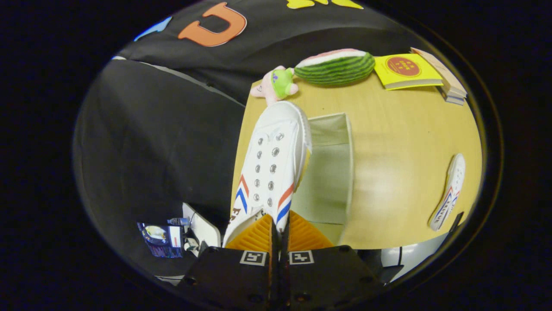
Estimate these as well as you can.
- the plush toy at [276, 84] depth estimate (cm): 43.4
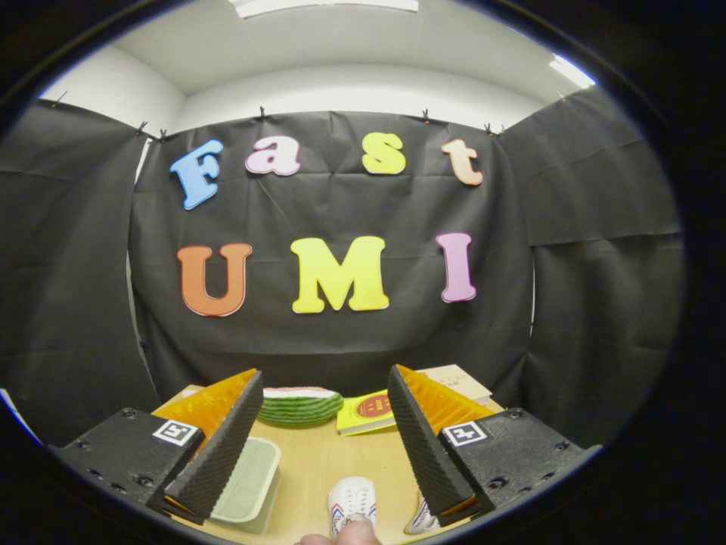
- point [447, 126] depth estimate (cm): 103.1
